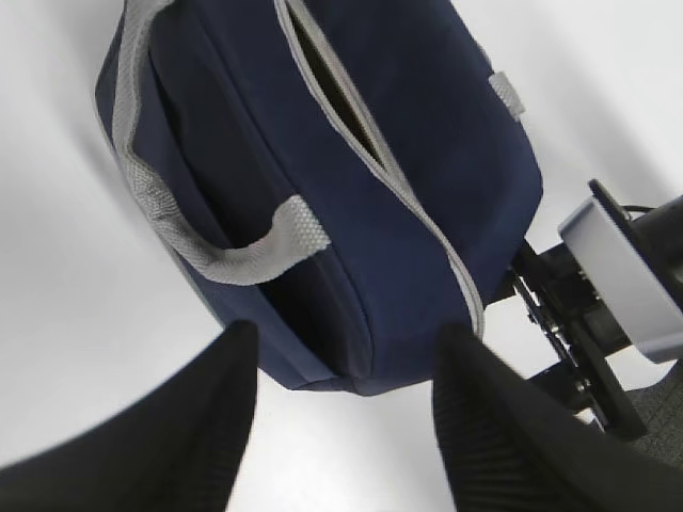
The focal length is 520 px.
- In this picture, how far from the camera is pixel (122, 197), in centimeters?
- Somewhere near 37.8 centimeters.
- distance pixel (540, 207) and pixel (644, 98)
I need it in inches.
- About 6.7 inches apart.
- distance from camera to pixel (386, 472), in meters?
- Maybe 0.394 meters.
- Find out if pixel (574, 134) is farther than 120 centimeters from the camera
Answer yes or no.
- No
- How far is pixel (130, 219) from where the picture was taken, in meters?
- It's about 0.377 meters away.
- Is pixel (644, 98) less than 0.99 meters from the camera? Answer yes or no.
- Yes
